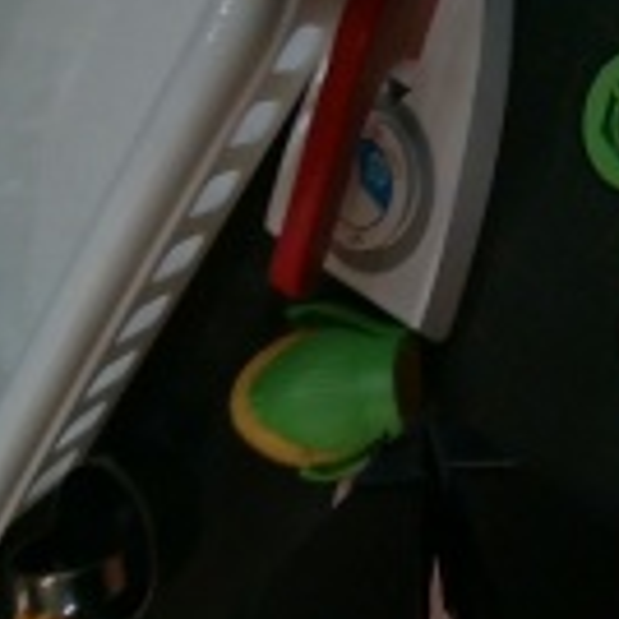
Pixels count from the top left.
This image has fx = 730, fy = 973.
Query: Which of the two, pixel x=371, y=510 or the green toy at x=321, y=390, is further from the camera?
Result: green toy at x=321, y=390
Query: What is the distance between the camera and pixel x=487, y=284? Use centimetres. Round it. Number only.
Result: 27
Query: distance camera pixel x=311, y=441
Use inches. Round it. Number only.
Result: 11
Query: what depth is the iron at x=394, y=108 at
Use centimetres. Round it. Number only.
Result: 25
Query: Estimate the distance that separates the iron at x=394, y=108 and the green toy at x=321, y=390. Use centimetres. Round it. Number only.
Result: 8
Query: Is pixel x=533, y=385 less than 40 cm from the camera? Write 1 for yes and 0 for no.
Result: 1
